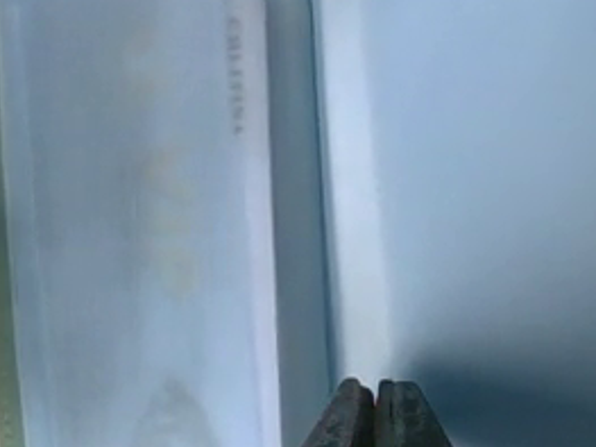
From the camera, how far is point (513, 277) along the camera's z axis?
0.133m

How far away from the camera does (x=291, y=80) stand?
6.03 inches

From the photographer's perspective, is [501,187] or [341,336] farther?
[341,336]

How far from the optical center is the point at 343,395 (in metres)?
0.134

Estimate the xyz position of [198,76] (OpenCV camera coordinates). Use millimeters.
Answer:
(-15, -23, 159)

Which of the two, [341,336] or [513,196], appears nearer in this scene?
[513,196]

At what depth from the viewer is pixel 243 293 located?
0.159 meters

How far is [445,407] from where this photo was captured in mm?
143

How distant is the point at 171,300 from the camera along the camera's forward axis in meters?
0.169

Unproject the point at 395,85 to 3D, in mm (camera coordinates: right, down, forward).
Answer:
(14, -20, 141)

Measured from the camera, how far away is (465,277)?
13.7 centimetres

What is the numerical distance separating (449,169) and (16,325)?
0.100 meters

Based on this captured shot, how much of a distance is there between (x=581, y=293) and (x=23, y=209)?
0.110 metres

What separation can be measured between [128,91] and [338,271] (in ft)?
0.158

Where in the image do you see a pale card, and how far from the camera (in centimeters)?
(139, 234), 17.2 centimeters

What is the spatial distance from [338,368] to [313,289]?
1.3 centimetres

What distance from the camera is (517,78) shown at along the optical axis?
0.422 feet
